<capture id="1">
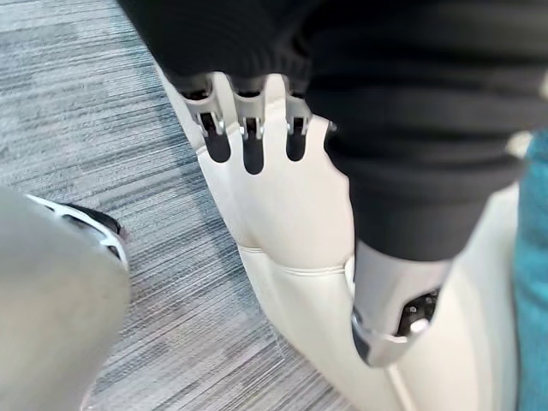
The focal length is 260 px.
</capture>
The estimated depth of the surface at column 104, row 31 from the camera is 482mm.
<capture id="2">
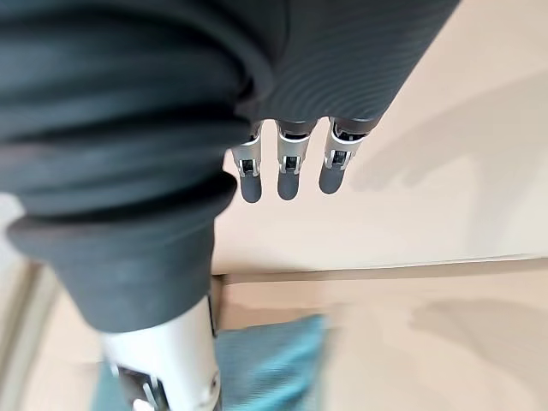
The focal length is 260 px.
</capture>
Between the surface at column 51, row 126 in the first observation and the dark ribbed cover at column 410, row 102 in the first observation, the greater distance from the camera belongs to the surface at column 51, row 126 in the first observation.
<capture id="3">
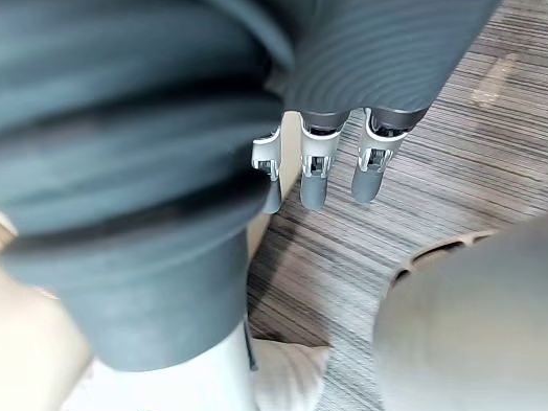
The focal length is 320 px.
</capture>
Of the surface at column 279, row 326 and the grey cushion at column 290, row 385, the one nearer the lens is the grey cushion at column 290, row 385.
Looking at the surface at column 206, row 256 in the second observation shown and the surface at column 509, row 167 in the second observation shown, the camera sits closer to the surface at column 206, row 256 in the second observation shown.
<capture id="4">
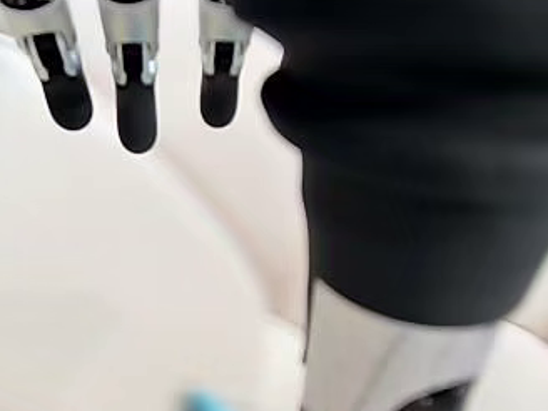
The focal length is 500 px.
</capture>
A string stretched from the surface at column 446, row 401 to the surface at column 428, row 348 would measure 12mm.
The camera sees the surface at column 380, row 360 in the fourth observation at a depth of 74mm.
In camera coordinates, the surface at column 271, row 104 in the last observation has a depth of 71mm.
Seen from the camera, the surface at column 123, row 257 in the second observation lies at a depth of 60mm.
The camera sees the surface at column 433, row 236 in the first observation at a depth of 61mm.
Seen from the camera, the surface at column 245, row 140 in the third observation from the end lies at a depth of 67mm.
